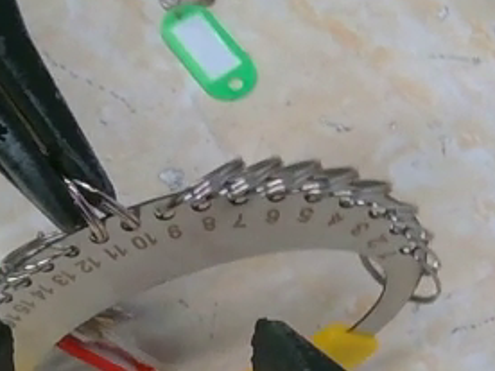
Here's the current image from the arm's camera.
**check: width of the green tag near (194, 33) < 2 in? Return a boolean.**
true

**How much distance separates the camera from the green tag near (194, 33)? Round it. Reply in plain English.**
11 in from the camera.

